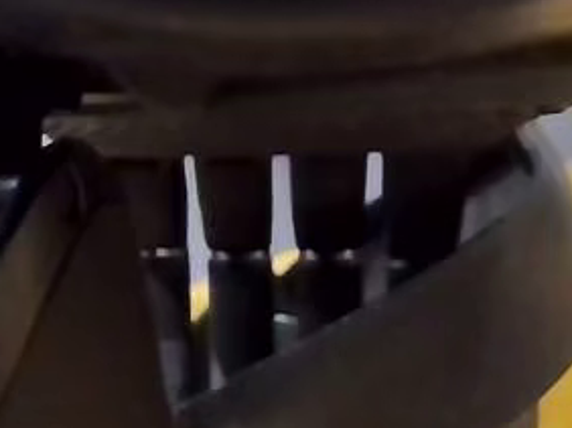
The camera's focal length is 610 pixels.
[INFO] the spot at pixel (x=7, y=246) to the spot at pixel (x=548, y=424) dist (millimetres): 112
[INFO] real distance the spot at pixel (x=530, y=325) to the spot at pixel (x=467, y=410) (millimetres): 15
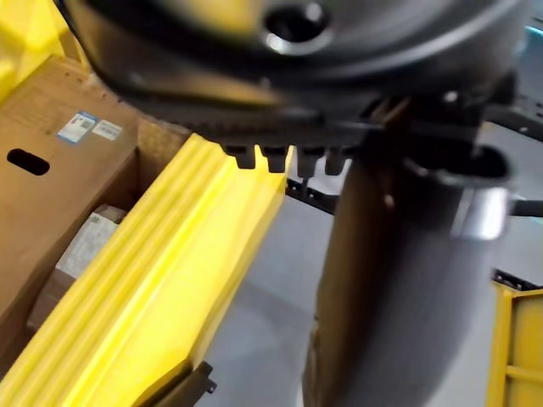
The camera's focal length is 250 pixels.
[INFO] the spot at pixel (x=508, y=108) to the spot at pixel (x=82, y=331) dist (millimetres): 243
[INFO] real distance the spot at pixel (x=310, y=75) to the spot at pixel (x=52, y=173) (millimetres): 565
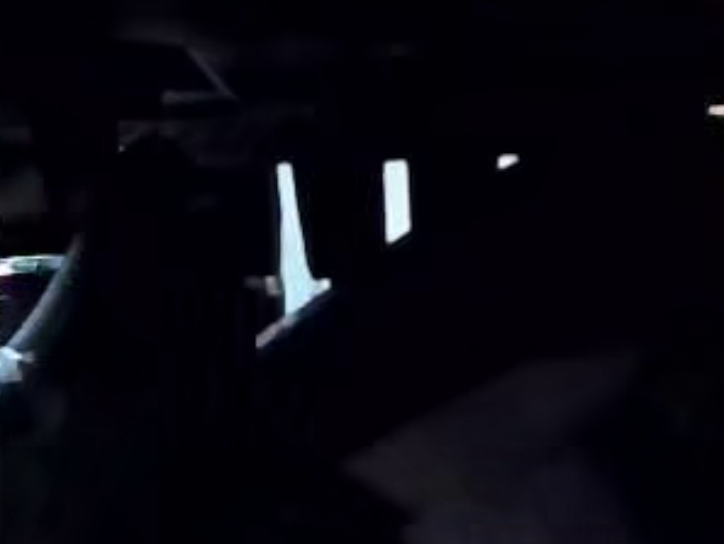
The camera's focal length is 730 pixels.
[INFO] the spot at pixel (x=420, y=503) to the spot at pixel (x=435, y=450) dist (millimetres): 5
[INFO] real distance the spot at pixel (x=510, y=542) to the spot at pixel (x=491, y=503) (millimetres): 4
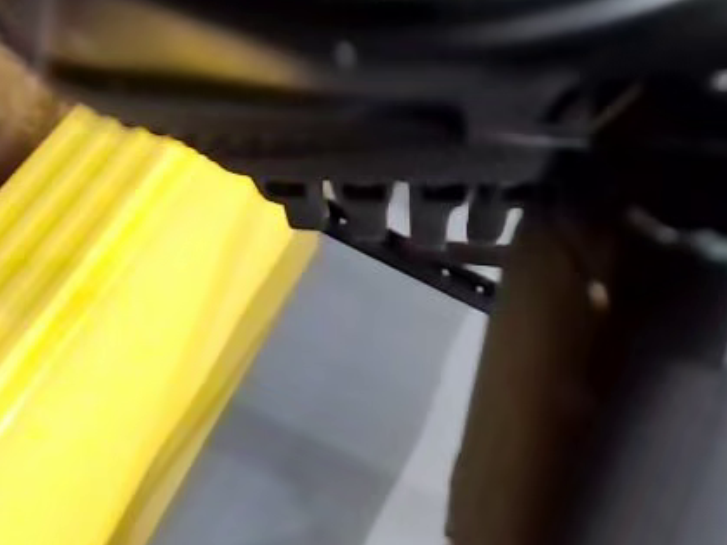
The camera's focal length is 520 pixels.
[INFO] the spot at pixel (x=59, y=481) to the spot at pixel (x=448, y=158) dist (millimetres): 285
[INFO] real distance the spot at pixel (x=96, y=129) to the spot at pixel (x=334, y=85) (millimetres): 213
